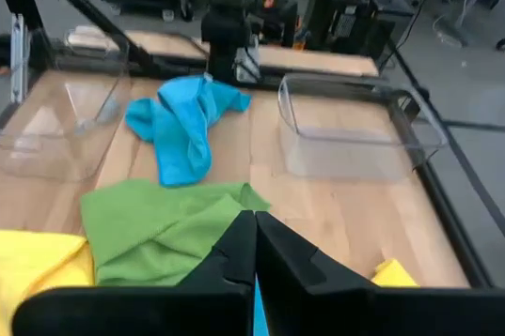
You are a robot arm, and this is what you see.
As the picture shows it, must the blue towel at pixel <171, 122> be moved right or left so that it lines up with the unmoving gripper?
1. left
2. right
Answer: 2. right
Would the fingertips undershoot the level of the blue towel at pixel <171, 122> were the gripper moved 10 in forward along its axis?
1. No
2. Yes
Answer: 2. Yes
